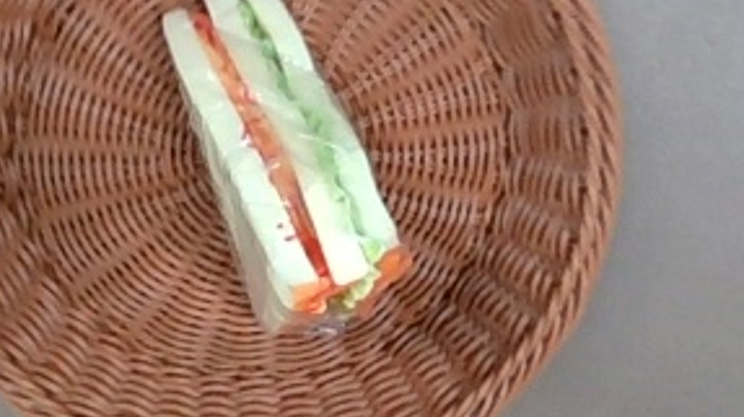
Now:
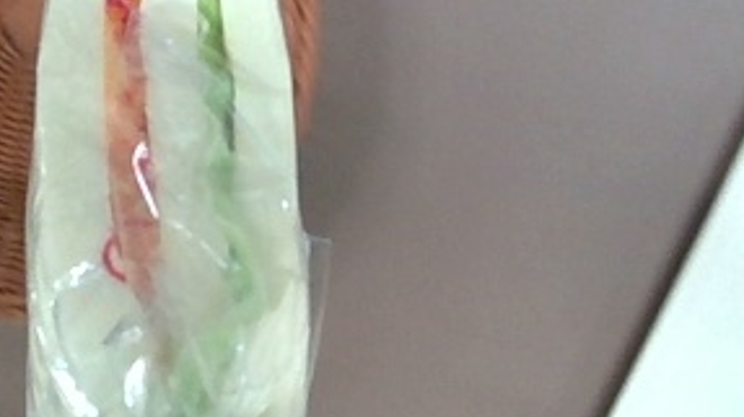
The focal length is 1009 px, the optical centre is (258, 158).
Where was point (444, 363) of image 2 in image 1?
out of view
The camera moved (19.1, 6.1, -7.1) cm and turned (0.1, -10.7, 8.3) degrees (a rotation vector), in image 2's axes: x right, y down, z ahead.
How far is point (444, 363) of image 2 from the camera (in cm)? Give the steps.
In image 1: out of view, so can't triangulate
Depth ≈ 52.3 cm
